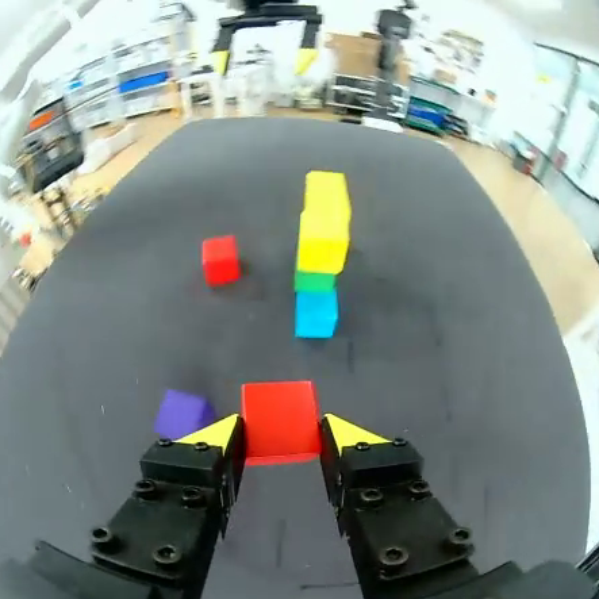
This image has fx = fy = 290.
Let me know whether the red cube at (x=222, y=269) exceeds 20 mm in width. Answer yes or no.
yes
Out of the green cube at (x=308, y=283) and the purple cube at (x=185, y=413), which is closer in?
purple cube
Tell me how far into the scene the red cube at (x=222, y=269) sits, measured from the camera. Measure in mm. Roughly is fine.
255
